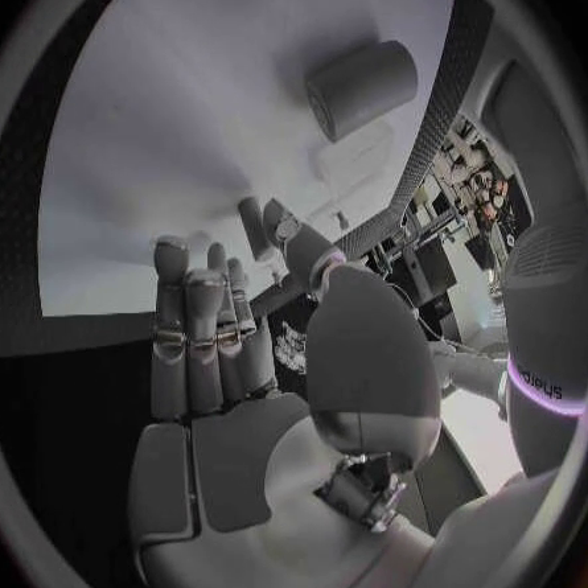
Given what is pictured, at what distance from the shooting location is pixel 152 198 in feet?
0.247

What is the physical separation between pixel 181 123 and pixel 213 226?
7.9 cm

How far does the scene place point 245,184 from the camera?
0.384 ft

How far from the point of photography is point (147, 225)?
3.38 inches

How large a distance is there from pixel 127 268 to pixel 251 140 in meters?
0.128

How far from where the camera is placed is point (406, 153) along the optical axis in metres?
0.178

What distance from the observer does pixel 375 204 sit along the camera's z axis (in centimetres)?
28.1

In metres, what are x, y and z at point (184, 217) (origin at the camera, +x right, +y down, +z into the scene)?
(-0.075, -0.043, 0.104)

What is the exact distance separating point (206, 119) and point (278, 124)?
45 mm

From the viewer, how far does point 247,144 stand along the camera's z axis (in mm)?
91

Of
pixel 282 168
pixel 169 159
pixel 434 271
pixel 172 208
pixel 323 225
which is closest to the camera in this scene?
pixel 169 159

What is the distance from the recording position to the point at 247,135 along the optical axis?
8.5cm

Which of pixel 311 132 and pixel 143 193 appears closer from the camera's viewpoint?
pixel 143 193

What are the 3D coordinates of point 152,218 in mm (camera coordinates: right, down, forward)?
(-88, -38, 85)

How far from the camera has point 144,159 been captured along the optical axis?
0.056 metres

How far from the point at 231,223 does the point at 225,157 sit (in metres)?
0.059

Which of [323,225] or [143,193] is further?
[323,225]
